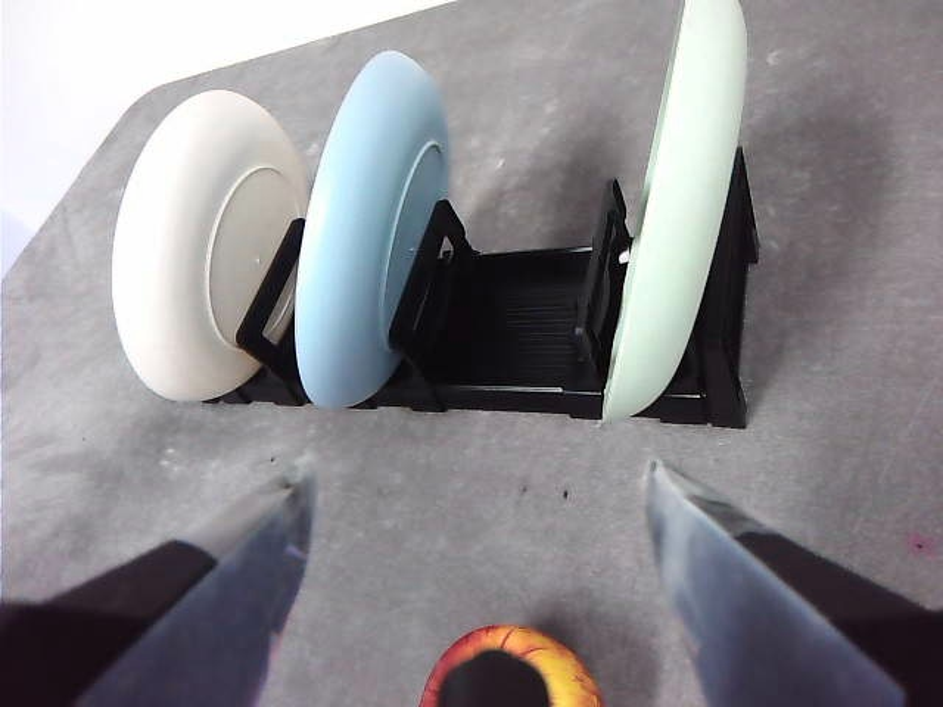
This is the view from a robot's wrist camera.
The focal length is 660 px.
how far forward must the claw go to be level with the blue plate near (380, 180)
0.189 m.

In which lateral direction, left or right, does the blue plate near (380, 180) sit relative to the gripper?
Left.

